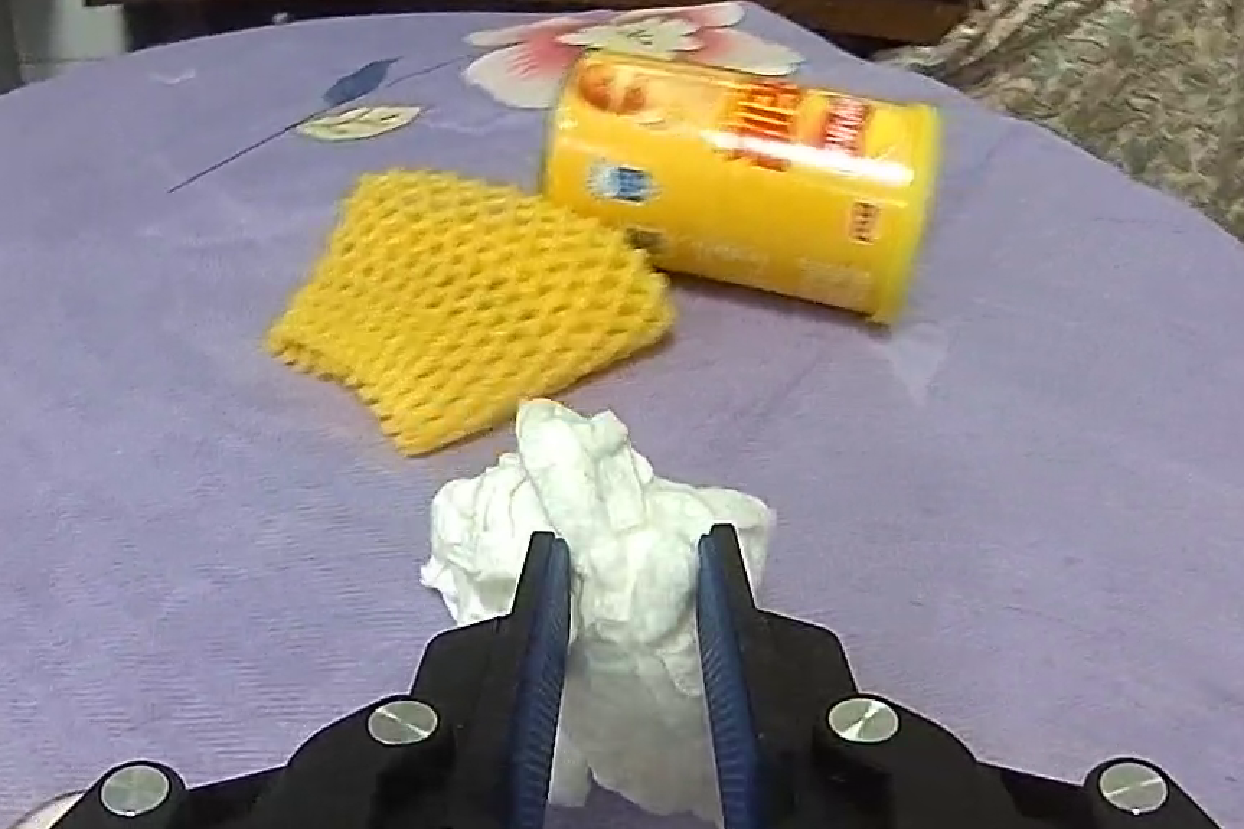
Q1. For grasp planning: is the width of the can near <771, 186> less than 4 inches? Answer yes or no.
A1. Yes

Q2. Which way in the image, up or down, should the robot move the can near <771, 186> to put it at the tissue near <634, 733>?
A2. Down

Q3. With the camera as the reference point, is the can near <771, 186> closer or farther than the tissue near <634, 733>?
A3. Farther

